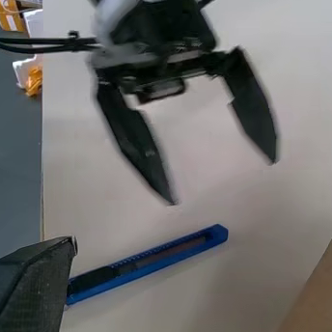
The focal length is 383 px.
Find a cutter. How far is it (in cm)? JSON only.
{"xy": [147, 263], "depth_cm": 23.7}
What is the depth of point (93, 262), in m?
0.242
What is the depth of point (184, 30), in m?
0.186
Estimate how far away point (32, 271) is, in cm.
7.5
